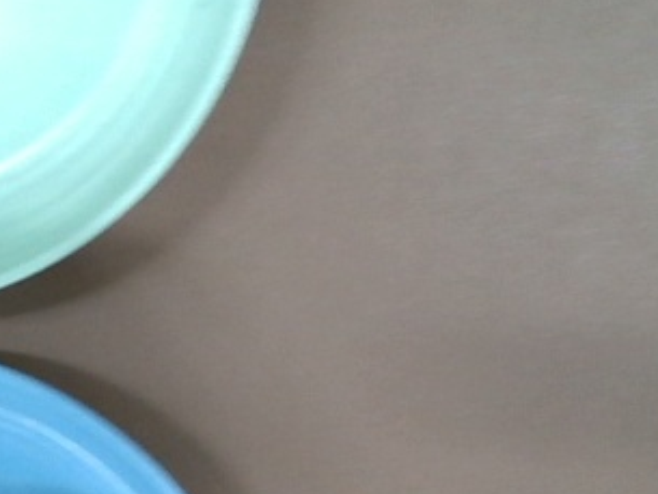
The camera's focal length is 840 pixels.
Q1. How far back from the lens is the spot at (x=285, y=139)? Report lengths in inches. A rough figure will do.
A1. 9 in from the camera.

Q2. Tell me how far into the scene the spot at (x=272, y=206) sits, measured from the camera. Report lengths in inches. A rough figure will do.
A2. I'd say 9 in.

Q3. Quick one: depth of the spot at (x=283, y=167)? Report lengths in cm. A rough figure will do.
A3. Its depth is about 23 cm.

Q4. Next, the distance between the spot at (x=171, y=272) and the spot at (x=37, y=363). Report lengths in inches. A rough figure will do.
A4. ~2 in

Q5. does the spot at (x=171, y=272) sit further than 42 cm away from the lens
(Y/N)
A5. N.

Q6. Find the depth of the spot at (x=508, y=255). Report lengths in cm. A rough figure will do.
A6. About 23 cm from the camera.

